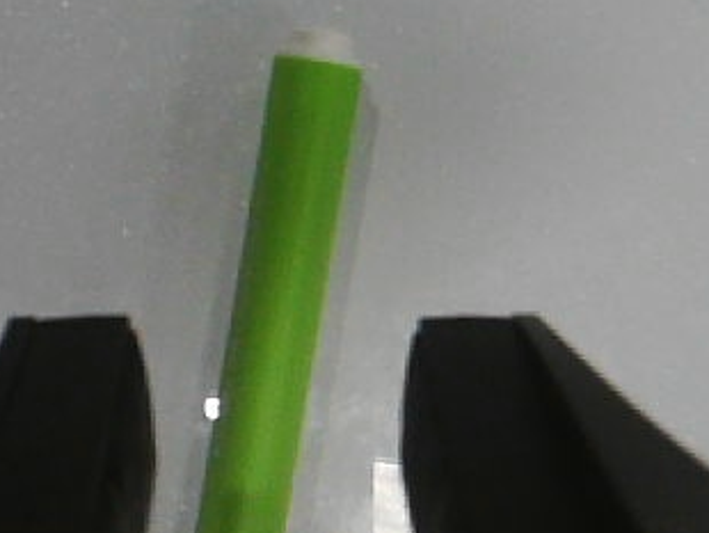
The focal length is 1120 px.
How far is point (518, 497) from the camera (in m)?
0.087
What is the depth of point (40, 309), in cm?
20.5
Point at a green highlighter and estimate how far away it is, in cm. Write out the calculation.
Position in the image: (314, 92)
Edge pixels: (227, 348), (311, 362)
Span in the image = √((311 − 227)² + (362 − 348)²) = 85 px
Physical span ≈ 1.5 cm
Depth = focal length × physical span ÷ span in the image = 1120 × 1.5 ÷ 85 = 19.8 cm
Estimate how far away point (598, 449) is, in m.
0.086
